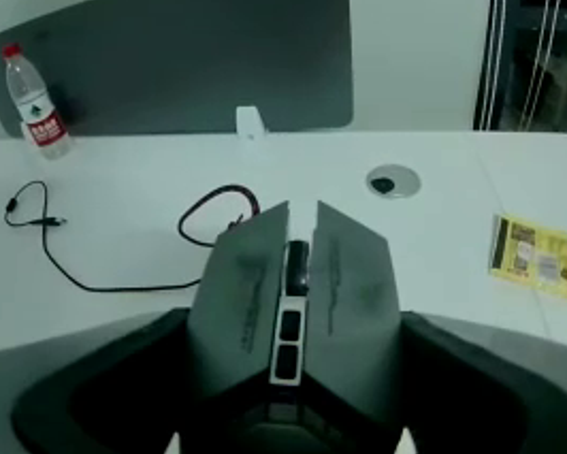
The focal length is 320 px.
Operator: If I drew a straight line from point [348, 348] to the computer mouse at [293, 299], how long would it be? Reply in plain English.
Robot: My estimate is 2.5 cm.
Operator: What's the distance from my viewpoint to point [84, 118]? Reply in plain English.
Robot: About 53.6 cm.
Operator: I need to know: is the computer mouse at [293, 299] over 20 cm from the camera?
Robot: no
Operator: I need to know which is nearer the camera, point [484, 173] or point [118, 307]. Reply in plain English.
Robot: Point [118, 307] sits closer.
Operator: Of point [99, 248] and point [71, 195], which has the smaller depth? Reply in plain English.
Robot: Point [99, 248] is the nearer one.
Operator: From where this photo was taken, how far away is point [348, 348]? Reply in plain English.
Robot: It's roughly 9.3 cm from the lens.
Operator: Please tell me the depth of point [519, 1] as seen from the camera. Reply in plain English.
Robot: I'd say 40.4 cm.
